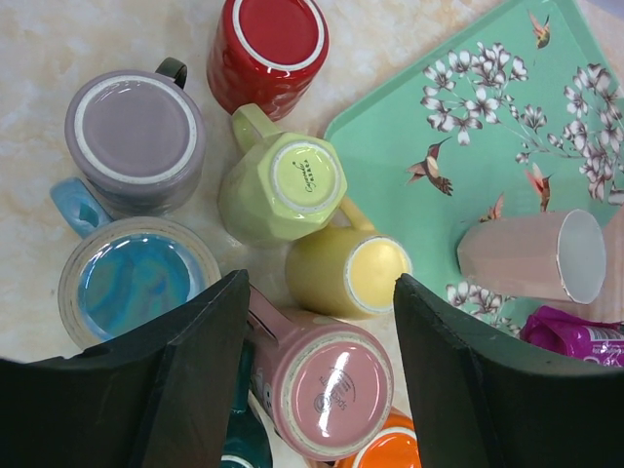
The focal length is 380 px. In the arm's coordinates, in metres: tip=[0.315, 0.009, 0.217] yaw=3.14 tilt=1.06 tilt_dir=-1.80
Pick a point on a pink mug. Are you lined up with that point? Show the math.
Pink mug: pixel (324, 379)
Where the gripper would land if lowered vertically: (238, 287)
Gap right in the image ≈ 0.037 m
Gap up in the image ≈ -0.059 m
Image right, in the arm's axes = (cos(yaw), sin(yaw)) = (cos(3.14), sin(3.14)) = (-1.000, 0.002)
Image up, in the arm's axes = (-sin(yaw), cos(yaw)) = (-0.002, -1.000)
Move = gap right · image right + gap up · image up = 0.037 · (-1.000, 0.002) + (-0.059) · (-0.002, -1.000) = (-0.037, 0.059) m
Goal = tip + move = (0.315, 0.009) + (-0.037, 0.059) = (0.278, 0.068) m
Distance to move = √((-0.037)² + 0.059²) = 0.070 m
Lined up (within 0.02 m)? 0.070 ≥ 0.02, so no
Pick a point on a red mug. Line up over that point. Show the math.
Red mug: pixel (269, 49)
Where the gripper would land if lowered vertically: (238, 287)
Gap right in the image ≈ 0.004 m
Gap up in the image ≈ 0.170 m
Image right, in the arm's axes = (cos(yaw), sin(yaw)) = (cos(3.14), sin(3.14)) = (-1.000, 0.002)
Image up, in the arm's axes = (-sin(yaw), cos(yaw)) = (-0.002, -1.000)
Move = gap right · image right + gap up · image up = 0.004 · (-1.000, 0.002) + 0.170 · (-0.002, -1.000) = (-0.004, -0.170) m
Goal = tip + move = (0.315, 0.009) + (-0.004, -0.170) = (0.311, -0.161) m
Distance to move = √((-0.004)² + (-0.170)²) = 0.170 m
Lined up already (within 0.02 m)? 0.170 ≥ 0.02, so no
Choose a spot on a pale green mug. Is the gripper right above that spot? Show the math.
Pale green mug: pixel (285, 190)
Where the gripper would land if lowered vertically: (238, 287)
Gap right in the image ≈ 0.011 m
Gap up in the image ≈ 0.060 m
Image right, in the arm's axes = (cos(yaw), sin(yaw)) = (cos(3.14), sin(3.14)) = (-1.000, 0.002)
Image up, in the arm's axes = (-sin(yaw), cos(yaw)) = (-0.002, -1.000)
Move = gap right · image right + gap up · image up = 0.011 · (-1.000, 0.002) + 0.060 · (-0.002, -1.000) = (-0.011, -0.060) m
Goal = tip + move = (0.315, 0.009) + (-0.011, -0.060) = (0.304, -0.051) m
Distance to move = √((-0.011)² + (-0.060)²) = 0.061 m
Lined up (within 0.02 m)? 0.061 ≥ 0.02, so no
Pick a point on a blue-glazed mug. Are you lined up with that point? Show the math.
Blue-glazed mug: pixel (135, 268)
Where the gripper would land if lowered vertically: (238, 287)
Gap right in the image ≈ -0.074 m
Gap up in the image ≈ 0.009 m
Image right, in the arm's axes = (cos(yaw), sin(yaw)) = (cos(3.14), sin(3.14)) = (-1.000, 0.002)
Image up, in the arm's axes = (-sin(yaw), cos(yaw)) = (-0.002, -1.000)
Move = gap right · image right + gap up · image up = -0.074 · (-1.000, 0.002) + 0.009 · (-0.002, -1.000) = (0.074, -0.009) m
Goal = tip + move = (0.315, 0.009) + (0.074, -0.009) = (0.389, 0.000) m
Distance to move = √(0.074² + (-0.009)²) = 0.075 m
Lined up (within 0.02 m)? 0.075 ≥ 0.02, so no
